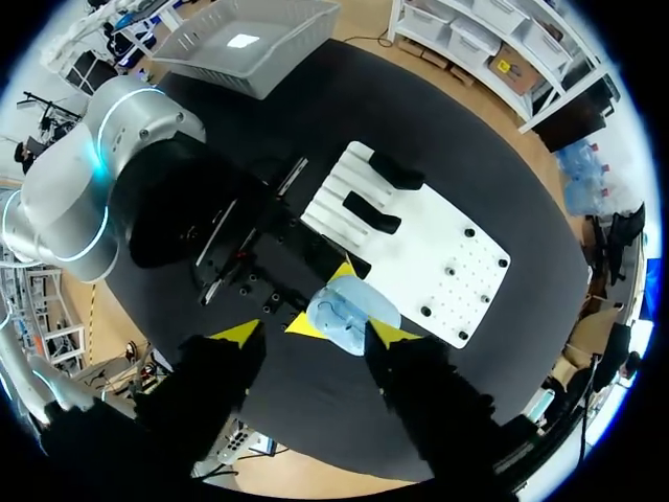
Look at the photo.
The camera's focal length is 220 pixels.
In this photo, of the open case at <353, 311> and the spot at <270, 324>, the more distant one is the spot at <270, 324>.
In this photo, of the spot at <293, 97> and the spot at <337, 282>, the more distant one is the spot at <293, 97>.
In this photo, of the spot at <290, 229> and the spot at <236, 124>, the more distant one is the spot at <236, 124>.
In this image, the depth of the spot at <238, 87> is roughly 26 cm.
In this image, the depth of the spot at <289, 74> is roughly 28 cm.
